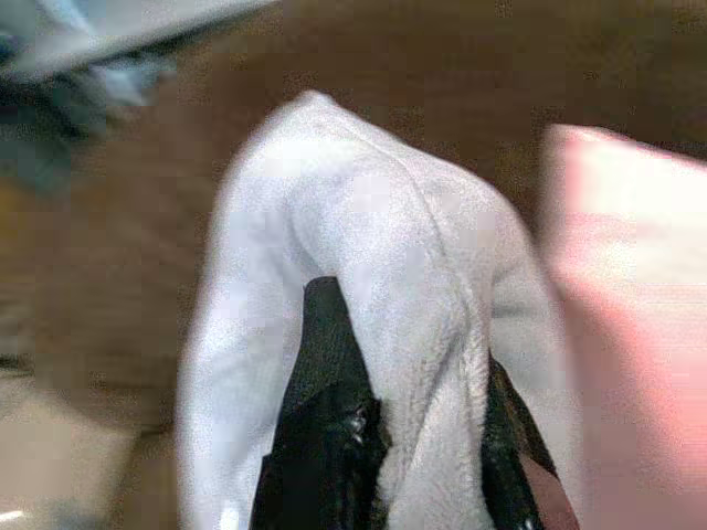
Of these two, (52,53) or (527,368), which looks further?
(52,53)

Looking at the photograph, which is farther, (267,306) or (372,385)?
(267,306)

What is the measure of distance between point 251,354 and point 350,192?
6.0 centimetres

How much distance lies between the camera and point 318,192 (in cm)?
9.7

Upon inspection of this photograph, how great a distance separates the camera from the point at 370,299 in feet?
0.212

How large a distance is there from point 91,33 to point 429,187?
1.005 meters

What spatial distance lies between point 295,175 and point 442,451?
0.076m

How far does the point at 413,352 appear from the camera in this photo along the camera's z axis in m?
0.059

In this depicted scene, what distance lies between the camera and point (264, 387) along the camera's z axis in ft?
0.384

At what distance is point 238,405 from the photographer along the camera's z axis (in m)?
0.118

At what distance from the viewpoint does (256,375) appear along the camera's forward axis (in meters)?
0.119

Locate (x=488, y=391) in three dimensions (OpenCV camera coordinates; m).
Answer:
(0.018, 0.018, 0.061)

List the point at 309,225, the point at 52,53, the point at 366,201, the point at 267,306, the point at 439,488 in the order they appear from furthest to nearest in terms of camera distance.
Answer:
the point at 52,53 > the point at 267,306 > the point at 309,225 > the point at 366,201 > the point at 439,488

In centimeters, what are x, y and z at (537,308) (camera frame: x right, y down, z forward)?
(4.2, 1.1, 10.4)

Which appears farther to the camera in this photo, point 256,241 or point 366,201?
point 256,241

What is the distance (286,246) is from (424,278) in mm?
60

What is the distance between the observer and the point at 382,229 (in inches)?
2.80

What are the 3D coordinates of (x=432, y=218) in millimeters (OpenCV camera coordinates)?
(12, -7, 71)

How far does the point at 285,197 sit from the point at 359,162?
0.094 ft

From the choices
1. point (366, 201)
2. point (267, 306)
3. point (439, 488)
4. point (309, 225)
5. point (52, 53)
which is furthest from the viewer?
point (52, 53)

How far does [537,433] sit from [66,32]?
1112mm

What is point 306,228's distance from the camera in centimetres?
10.2

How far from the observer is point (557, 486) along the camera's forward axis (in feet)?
0.191
